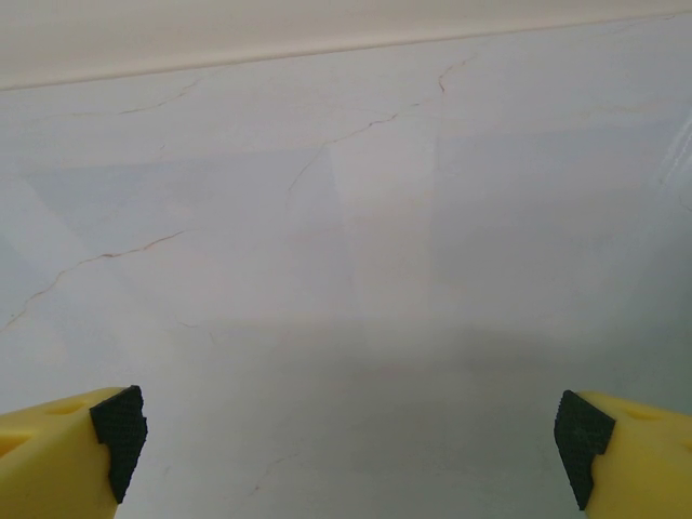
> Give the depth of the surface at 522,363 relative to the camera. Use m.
About 0.172 metres.
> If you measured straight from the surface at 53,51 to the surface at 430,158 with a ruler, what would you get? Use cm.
About 40.8 centimetres.
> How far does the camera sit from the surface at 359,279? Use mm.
About 211 millimetres.
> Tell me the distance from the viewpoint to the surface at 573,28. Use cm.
About 35.1 centimetres.
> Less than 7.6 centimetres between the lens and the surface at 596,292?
No.
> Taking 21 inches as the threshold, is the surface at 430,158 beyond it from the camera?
No.
